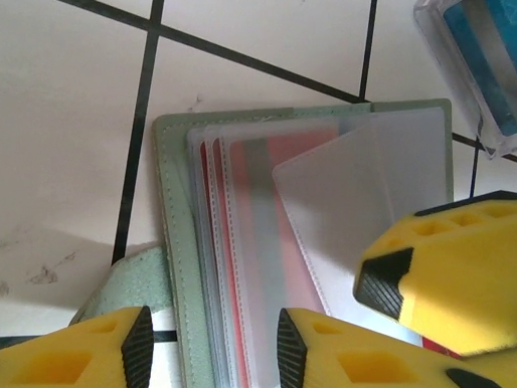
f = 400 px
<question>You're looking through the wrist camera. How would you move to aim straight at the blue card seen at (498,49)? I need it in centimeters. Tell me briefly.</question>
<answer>13.8 centimetres right and 4.4 centimetres up, then it's aligned.</answer>
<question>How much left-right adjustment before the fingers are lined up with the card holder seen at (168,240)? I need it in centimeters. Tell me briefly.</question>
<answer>Best guess: 1.5 centimetres left.</answer>
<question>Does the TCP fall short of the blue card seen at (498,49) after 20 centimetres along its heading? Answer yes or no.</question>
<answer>no</answer>
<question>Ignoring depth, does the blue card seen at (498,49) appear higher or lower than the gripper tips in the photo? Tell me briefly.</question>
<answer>The blue card seen at (498,49) is higher in the photo.</answer>
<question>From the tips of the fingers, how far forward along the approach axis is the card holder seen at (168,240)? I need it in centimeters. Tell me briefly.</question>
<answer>4.1 centimetres ahead.</answer>
